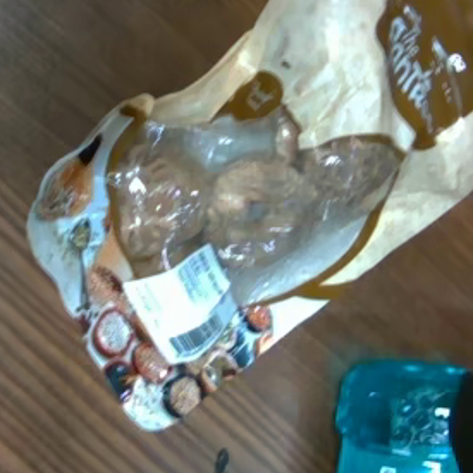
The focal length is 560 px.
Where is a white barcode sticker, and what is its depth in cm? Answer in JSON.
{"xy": [183, 301], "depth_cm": 22.1}
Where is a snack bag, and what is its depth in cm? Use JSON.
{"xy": [245, 186], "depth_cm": 21.5}
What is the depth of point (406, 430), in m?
0.245
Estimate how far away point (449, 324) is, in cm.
27.7
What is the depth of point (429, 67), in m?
0.232
